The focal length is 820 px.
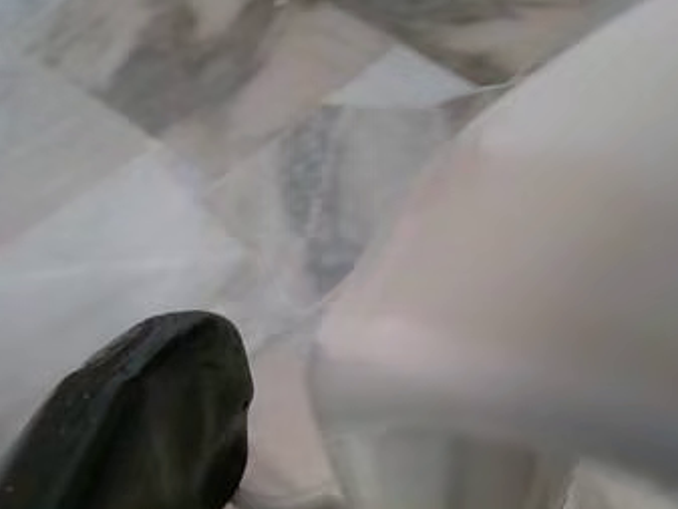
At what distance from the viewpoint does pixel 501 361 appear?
0.287 feet

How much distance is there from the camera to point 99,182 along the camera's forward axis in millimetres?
1002

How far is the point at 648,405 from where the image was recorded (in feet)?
0.239

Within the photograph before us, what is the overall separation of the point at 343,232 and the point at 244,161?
160 millimetres

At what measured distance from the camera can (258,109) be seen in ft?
3.399

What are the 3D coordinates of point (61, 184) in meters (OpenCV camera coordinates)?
(-0.332, -0.083, 1.008)

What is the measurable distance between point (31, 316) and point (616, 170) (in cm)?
91.8

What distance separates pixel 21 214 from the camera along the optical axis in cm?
99.2

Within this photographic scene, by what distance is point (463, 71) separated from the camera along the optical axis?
1034 mm

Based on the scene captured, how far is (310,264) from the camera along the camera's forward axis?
0.910 m

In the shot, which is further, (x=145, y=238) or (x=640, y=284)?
(x=145, y=238)

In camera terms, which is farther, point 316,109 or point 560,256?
point 316,109

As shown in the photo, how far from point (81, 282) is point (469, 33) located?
57.4 centimetres

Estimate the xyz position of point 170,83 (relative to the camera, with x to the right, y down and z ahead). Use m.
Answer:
(-0.214, -0.216, 1.075)

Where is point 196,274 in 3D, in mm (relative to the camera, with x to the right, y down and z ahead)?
(-158, 24, 920)

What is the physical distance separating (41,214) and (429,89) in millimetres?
491

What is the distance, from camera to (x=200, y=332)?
98 millimetres

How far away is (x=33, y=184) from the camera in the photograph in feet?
3.323

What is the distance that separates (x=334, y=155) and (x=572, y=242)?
0.910 meters

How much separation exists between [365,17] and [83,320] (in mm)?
536

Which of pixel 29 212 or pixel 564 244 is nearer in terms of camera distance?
pixel 564 244
